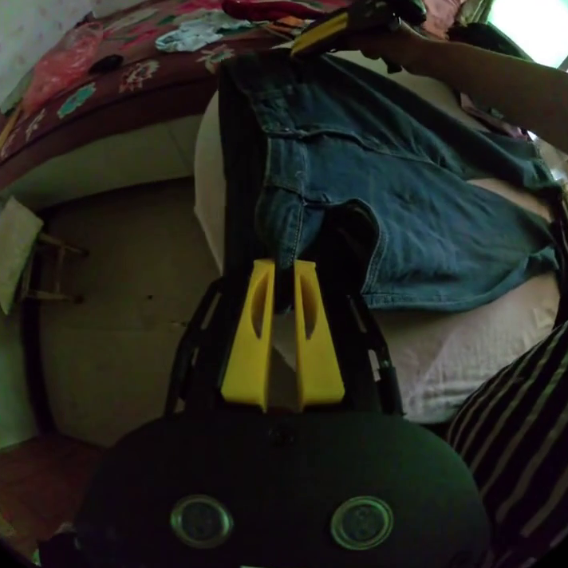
Is it the spot at pixel (104,205) or the spot at pixel (443,92) that's closer to the camera?
The nearer one is the spot at pixel (443,92).
Along the viewing direction, how far away is the spot at pixel (464,364)?
Estimated at 0.40 meters.
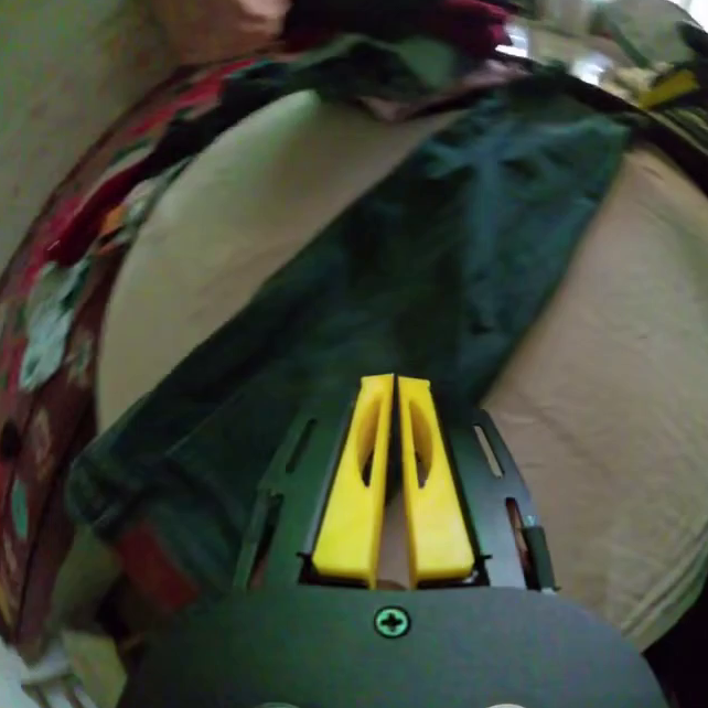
Is it the spot at pixel (258,161) or the spot at pixel (656,531) that's closer to the camera?
The nearer one is the spot at pixel (656,531).
Along the viewing direction, how far away is the spot at pixel (280,251)?
Estimated at 0.50 meters.
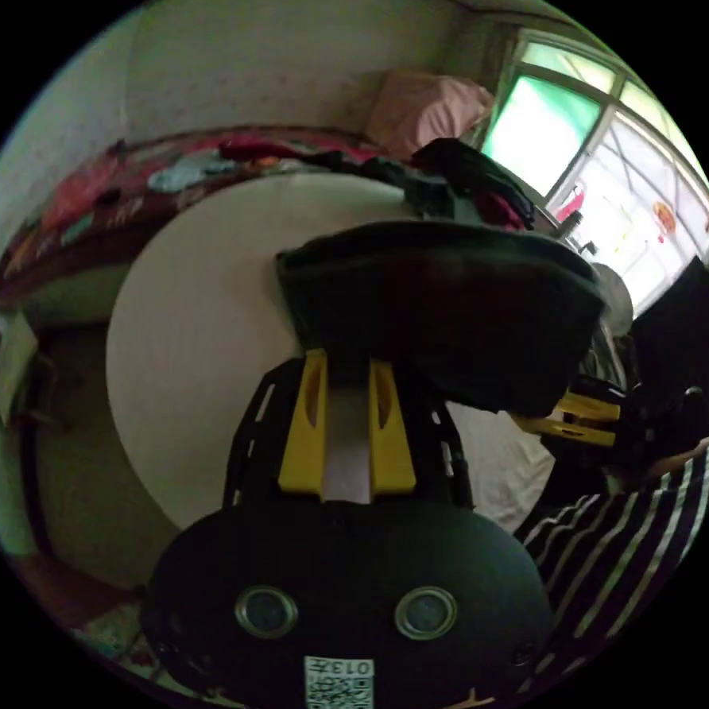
Is it the spot at pixel (398,156) or the spot at pixel (393,185) that's closer to the camera?
The nearer one is the spot at pixel (393,185).
Along the viewing direction, how far away is the spot at pixel (493,189)?
Estimated at 0.55 meters.
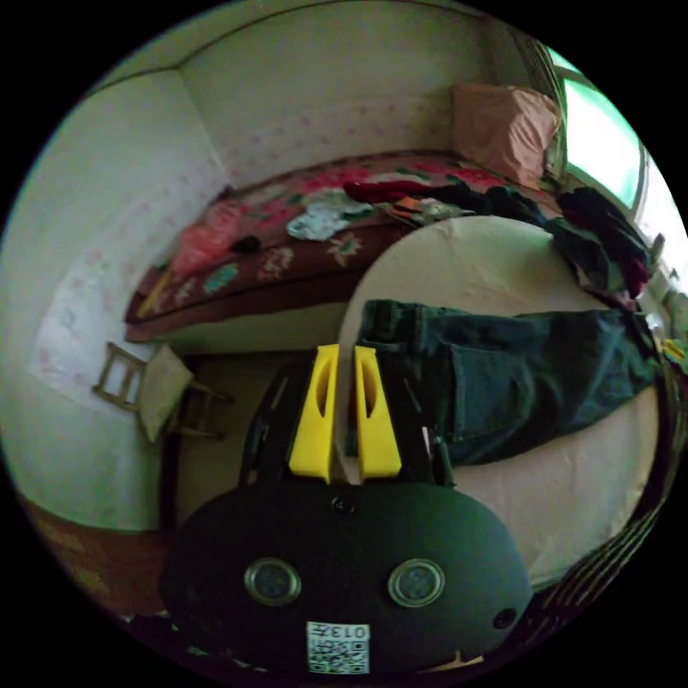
Is it the spot at pixel (473,494) or the spot at pixel (348,332) that's closer to the camera?
The nearer one is the spot at pixel (473,494).
Along the viewing direction, how far away is the spot at pixel (218,286)?
Estimated at 0.96 meters.
